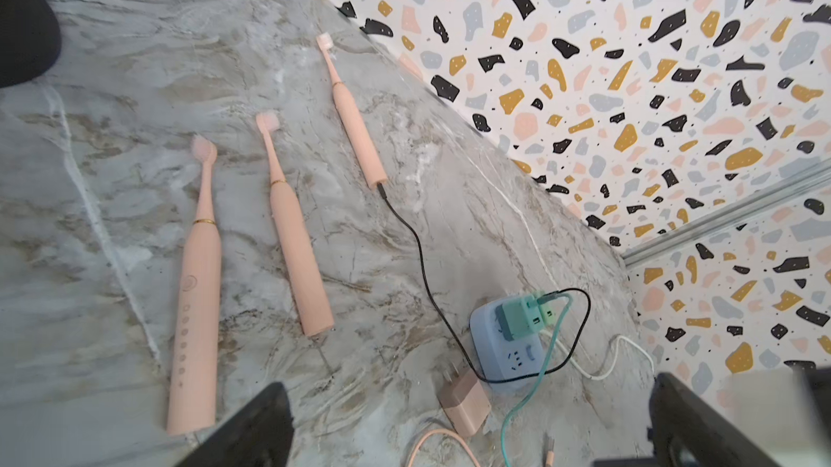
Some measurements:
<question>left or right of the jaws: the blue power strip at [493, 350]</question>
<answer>right</answer>
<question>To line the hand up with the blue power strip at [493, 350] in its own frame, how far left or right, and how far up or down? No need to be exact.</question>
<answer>3 centimetres to the right, 24 centimetres down</answer>
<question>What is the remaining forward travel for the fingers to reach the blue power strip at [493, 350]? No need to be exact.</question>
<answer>roughly 23 centimetres</answer>
